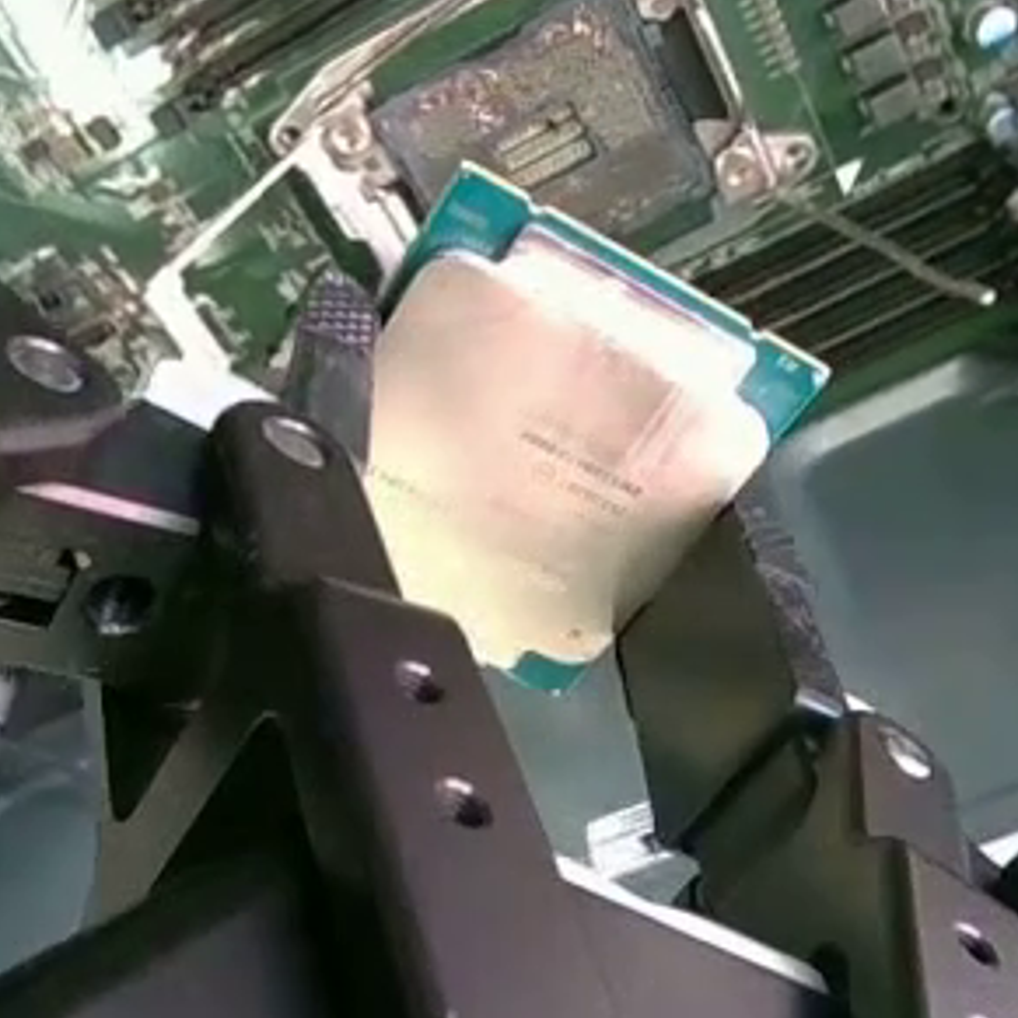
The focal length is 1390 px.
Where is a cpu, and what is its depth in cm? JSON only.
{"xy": [550, 453], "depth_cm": 14.5}
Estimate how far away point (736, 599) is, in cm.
14.1
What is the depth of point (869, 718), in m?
0.124
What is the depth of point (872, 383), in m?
0.329
